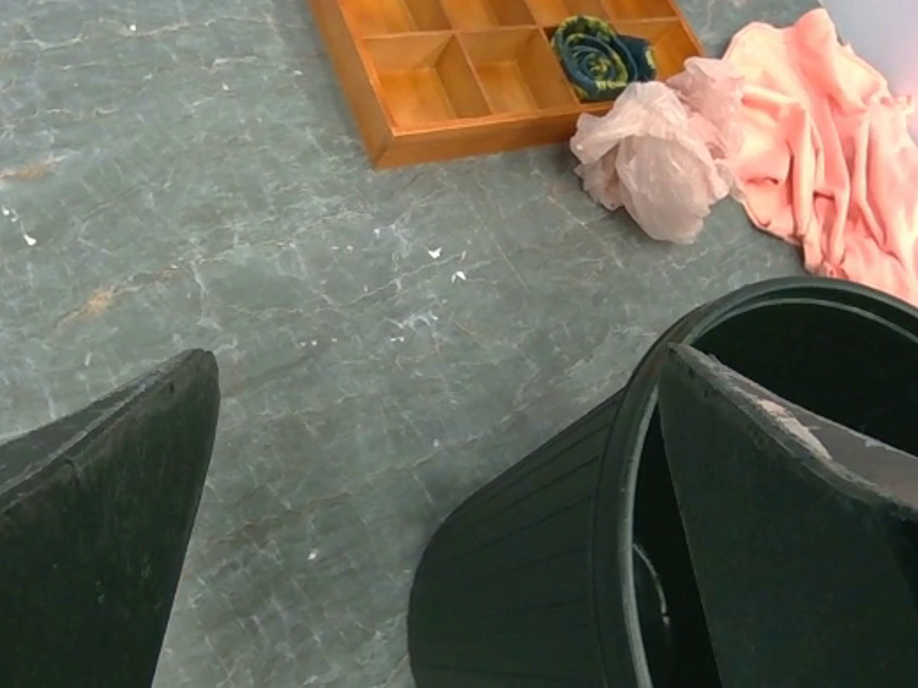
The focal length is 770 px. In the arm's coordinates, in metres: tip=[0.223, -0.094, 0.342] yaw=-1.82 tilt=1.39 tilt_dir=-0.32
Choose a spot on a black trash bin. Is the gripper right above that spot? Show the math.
Black trash bin: pixel (555, 586)
Spot straight below the gripper: (234, 567)
Gap right in the image ≈ 0.092 m
Gap up in the image ≈ -0.027 m
Image right, in the arm's axes = (cos(yaw), sin(yaw)) = (cos(-1.82), sin(-1.82)) = (-0.247, -0.969)
Image up, in the arm's axes = (-sin(yaw), cos(yaw)) = (0.969, -0.247)
Move = gap right × image right + gap up × image up = 0.092 × (-0.247, -0.969) + (-0.027) × (0.969, -0.247) = (-0.049, -0.082) m
Target = tip + move = (0.223, -0.094) + (-0.049, -0.082) = (0.174, -0.176) m
Distance to move = √((-0.049)² + (-0.082)²) = 0.096 m
Lined up (within 0.02 m)? 0.096 ≥ 0.02, so no
